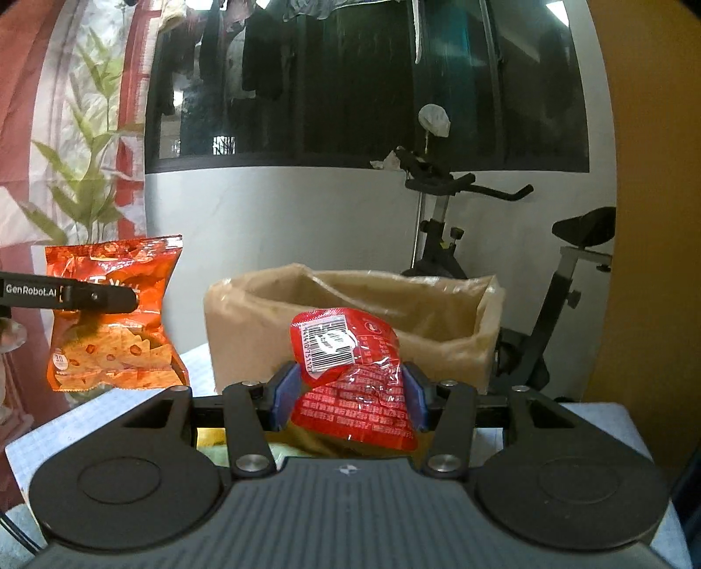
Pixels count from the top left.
the point at (470, 107) or the point at (221, 260) nearer to camera Answer: the point at (221, 260)
Report the depth value at the point at (265, 553). I need it in feet. Answer: 0.1 feet
Which is the closer of the two, the point at (129, 222) or the black exercise bike at (443, 206)? Answer: the point at (129, 222)
farther from camera: the point at (231, 124) or the point at (523, 407)? Answer: the point at (231, 124)
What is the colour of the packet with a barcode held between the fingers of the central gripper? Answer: Red
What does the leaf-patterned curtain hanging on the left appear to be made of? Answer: Fabric
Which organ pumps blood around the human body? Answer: The heart
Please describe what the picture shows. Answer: A gripper holds a packet in front of a large open bag on a table, while another gripper holds a snack bag on the left and an exercise bike stands by a window in the background.
